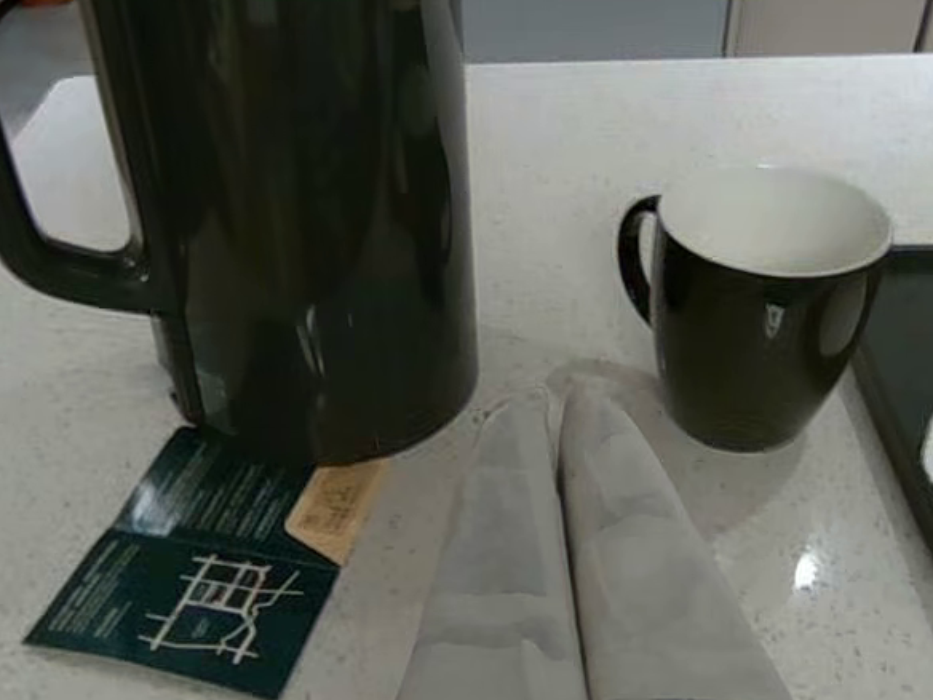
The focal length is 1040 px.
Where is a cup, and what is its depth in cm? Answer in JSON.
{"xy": [751, 293], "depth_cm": 37.5}
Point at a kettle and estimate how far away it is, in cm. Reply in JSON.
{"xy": [269, 8], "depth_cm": 31.4}
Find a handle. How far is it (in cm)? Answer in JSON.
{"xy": [106, 272], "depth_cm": 37.7}
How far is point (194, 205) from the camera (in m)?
0.360
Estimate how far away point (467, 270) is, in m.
0.436
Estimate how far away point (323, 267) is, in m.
0.378
